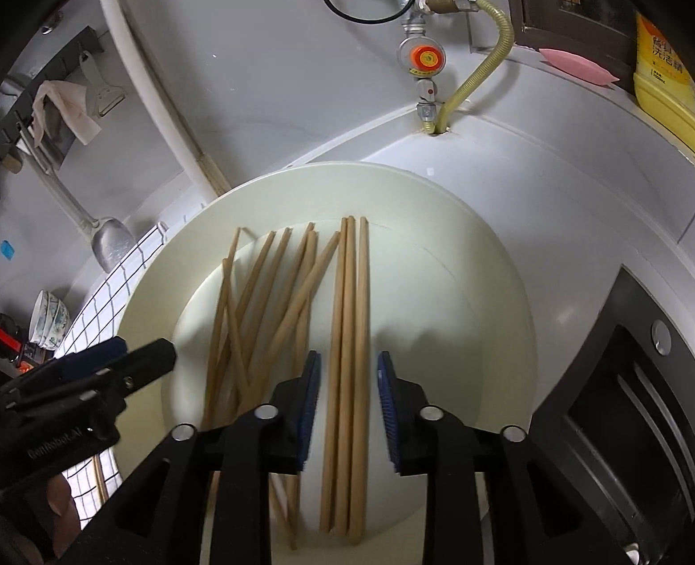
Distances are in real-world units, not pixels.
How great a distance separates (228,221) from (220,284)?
0.060 m

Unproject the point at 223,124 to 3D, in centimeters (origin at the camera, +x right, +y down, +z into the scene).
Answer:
(-12.4, -16.0, 22.1)

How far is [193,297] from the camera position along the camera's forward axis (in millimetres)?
238

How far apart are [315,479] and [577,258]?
286 mm

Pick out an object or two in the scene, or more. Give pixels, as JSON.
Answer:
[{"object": "patterned bowl", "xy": [52, 319]}, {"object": "yellow hose", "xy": [479, 74]}]

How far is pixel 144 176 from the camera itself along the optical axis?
383 millimetres

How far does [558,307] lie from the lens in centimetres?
17.6

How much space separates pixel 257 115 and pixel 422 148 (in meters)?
0.216

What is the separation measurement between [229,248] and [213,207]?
45 mm

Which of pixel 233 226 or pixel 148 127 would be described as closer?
pixel 233 226

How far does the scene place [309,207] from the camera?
0.236m

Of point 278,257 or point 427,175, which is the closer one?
point 278,257

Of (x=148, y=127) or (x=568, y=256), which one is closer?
(x=568, y=256)

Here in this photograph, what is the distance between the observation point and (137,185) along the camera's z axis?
15.10 inches

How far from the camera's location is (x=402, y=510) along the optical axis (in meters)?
0.112

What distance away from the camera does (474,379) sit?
0.472ft

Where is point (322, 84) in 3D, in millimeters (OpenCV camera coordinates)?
(-28, -226, 251)

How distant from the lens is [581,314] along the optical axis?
0.166 meters
